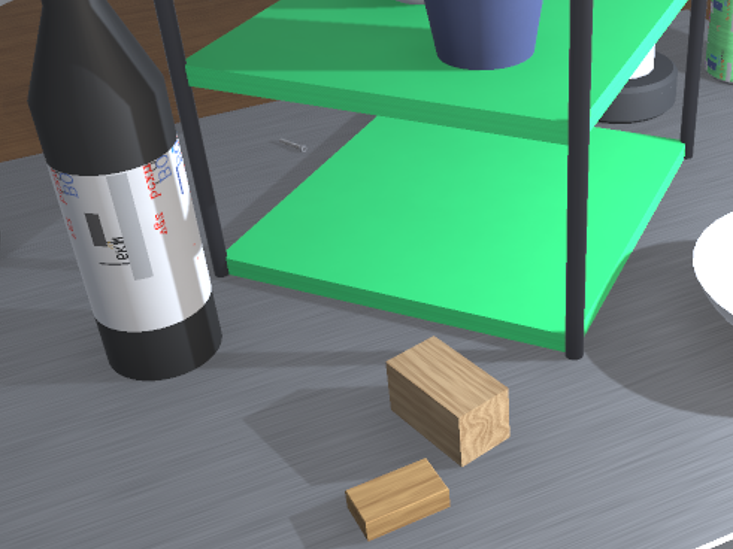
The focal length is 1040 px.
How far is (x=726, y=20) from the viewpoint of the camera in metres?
0.94

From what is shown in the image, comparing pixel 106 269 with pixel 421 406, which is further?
pixel 106 269

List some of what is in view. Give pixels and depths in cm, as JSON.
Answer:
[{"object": "block", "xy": [397, 499], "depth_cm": 55.5}]

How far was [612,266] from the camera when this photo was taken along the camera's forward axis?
2.351ft

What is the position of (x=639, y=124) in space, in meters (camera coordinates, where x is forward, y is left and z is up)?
(0.924, -0.246, 0.136)

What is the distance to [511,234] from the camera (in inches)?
30.05

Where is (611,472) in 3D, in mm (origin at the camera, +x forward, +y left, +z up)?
(573, -138, -111)

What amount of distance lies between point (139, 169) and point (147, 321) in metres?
0.10

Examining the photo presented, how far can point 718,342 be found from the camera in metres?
0.66

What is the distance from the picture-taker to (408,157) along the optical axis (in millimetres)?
880

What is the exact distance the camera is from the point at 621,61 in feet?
2.09

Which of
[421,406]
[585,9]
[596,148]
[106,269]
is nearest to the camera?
[585,9]

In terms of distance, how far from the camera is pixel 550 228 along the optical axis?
76.5 centimetres

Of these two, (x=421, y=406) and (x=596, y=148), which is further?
(x=596, y=148)

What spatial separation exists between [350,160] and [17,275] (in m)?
0.28

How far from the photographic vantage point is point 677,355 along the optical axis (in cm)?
65.1

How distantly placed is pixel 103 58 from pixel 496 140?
0.40m

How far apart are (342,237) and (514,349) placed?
17.5 cm
